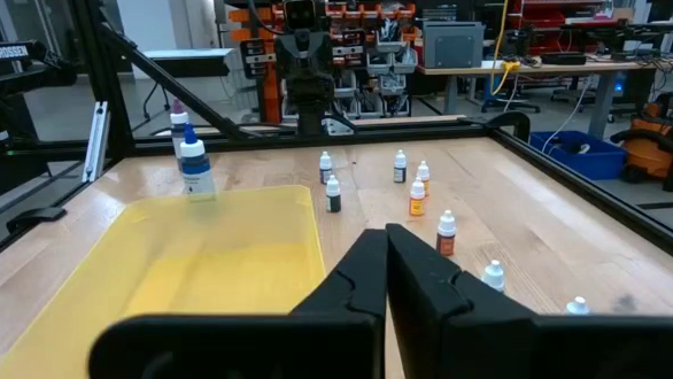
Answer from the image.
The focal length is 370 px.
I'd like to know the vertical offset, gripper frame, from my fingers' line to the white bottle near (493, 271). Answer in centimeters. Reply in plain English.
In the end effector frame, the vertical misalignment between the approach axis and the white bottle near (493, 271) is 12.3 centimetres down.
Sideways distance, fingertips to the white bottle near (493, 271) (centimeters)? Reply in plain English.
The left/right gap between the gripper fingers and the white bottle near (493, 271) measures 10.6 centimetres right.
